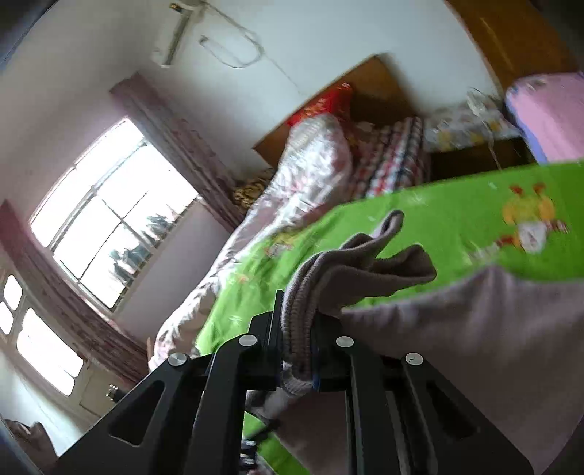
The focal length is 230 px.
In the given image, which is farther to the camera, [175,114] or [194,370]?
[175,114]

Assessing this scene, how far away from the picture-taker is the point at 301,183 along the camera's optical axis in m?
1.32

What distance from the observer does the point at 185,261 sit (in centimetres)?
211.8

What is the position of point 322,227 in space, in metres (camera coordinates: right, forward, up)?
(0.069, 0.548, 0.041)

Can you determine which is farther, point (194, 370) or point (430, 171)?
point (430, 171)

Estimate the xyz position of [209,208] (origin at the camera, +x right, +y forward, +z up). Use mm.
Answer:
(-887, 2234, 367)

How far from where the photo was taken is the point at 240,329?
47.2 centimetres

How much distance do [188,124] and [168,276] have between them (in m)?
1.66

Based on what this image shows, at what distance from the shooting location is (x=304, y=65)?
120.9 cm

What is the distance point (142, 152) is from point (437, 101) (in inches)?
107.80

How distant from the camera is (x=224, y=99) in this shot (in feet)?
5.69

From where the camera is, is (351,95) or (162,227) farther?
(162,227)

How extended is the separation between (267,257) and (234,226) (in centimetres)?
179.6

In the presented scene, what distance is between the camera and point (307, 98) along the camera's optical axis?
4.681 ft

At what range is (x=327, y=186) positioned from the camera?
101.5 centimetres

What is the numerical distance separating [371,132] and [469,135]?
686mm

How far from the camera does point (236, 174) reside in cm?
247.4
